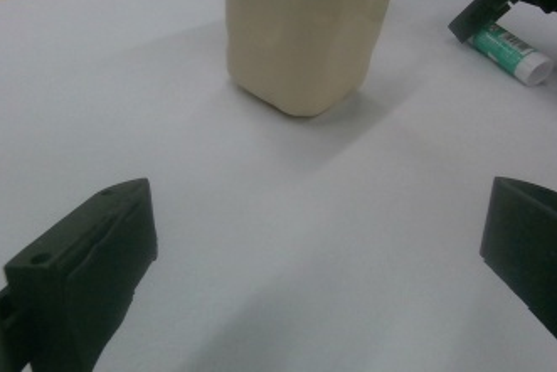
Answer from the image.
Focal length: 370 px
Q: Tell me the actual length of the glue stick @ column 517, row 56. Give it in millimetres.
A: 69 millimetres
